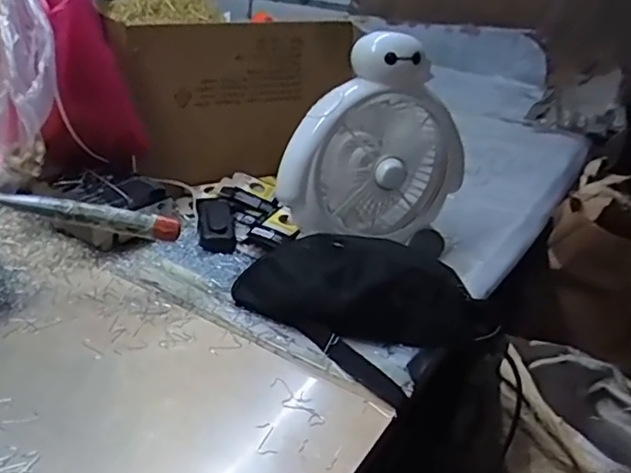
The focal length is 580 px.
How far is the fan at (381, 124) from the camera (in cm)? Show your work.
Edge pixels: (378, 30), (378, 238)
True size ~ 26.9 cm
Apparent size = 238 - 30 = 208 px
Depth = focal length * true size / apparent size = 580 * 26.9 / 208 = 75.0 cm
